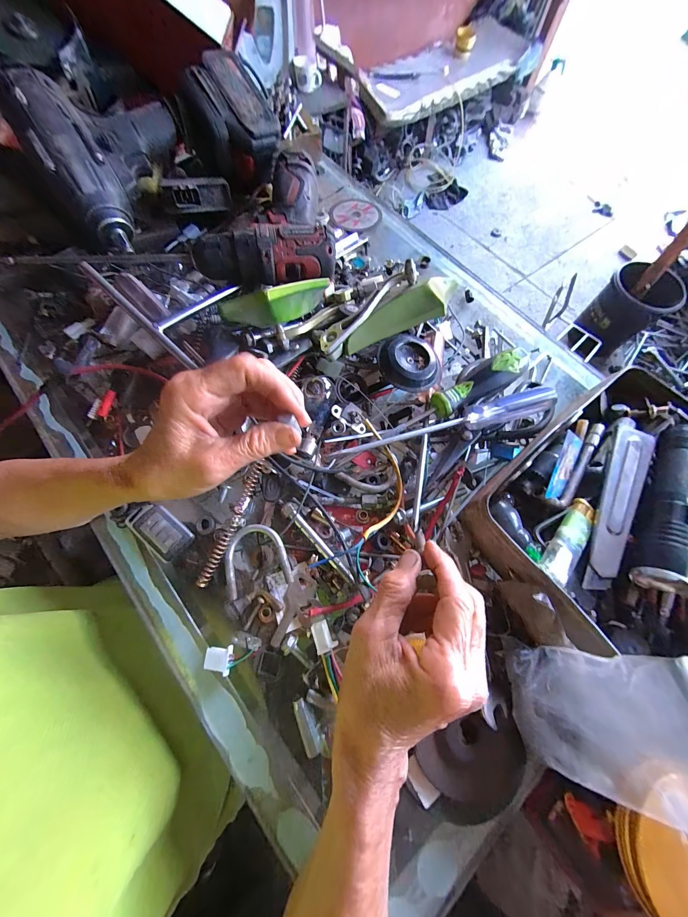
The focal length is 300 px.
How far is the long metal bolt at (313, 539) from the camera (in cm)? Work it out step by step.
Opposite edges: (283, 504), (355, 582)
Physical size across the view: about 9.6 cm
Size in the image = sqrt((355 - 283)^2 + (582 - 504)^2) = 106 px
Distance = focal length * physical size / size in the image = 300 * 9.6 / 106 = 27.2 cm
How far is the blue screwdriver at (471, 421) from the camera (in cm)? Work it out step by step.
Opposite edges: (332, 458), (554, 389)
Physical size across the view: about 22.0 cm
Size in the image = sqrt((554 - 332)^2 + (458 - 389)^2) = 232 px
Distance = focal length * physical size / size in the image = 300 * 22.0 / 232 = 28.4 cm
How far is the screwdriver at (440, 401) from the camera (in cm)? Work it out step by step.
Opposite edges: (335, 442), (519, 348)
Physical size across the view: about 20.6 cm
Size in the image = sqrt((519 - 335)^2 + (442 - 348)^2) = 207 px
Distance = focal length * physical size / size in the image = 300 * 20.6 / 207 = 29.9 cm
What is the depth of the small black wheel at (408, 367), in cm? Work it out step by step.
Opposite edges: (377, 363), (439, 363)
Physical size across the view: about 6.4 cm
Size in the image = 439 - 377 = 62 px
Distance = focal length * physical size / size in the image = 300 * 6.4 / 62 = 31.0 cm
